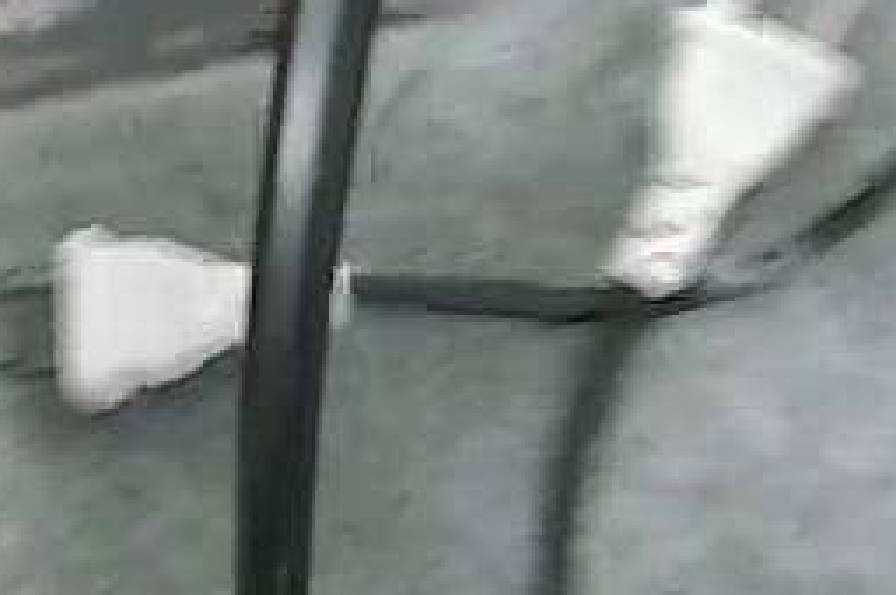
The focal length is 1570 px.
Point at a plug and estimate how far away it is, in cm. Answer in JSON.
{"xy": [747, 89], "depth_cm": 22.0}
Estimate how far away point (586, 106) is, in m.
0.222
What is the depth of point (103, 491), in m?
0.220
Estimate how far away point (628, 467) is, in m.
0.216
